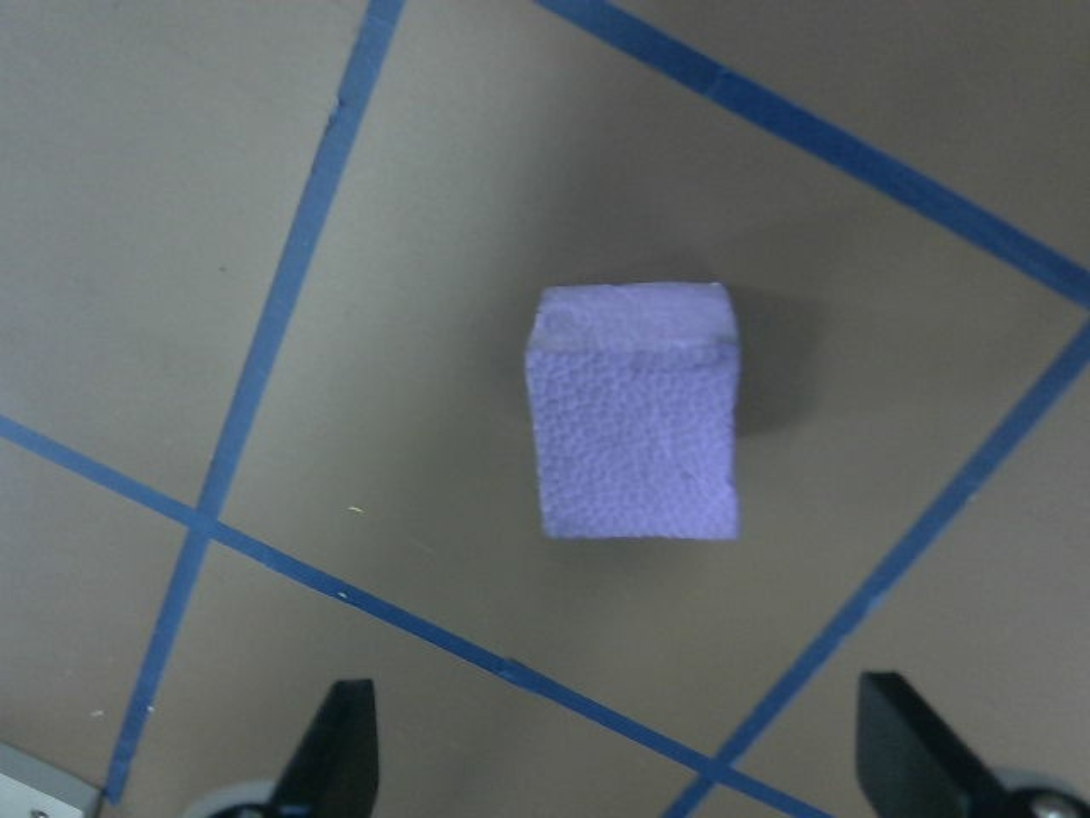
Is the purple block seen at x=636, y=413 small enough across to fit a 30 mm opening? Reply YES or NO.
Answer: NO
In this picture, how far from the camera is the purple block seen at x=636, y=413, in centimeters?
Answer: 20.6 cm
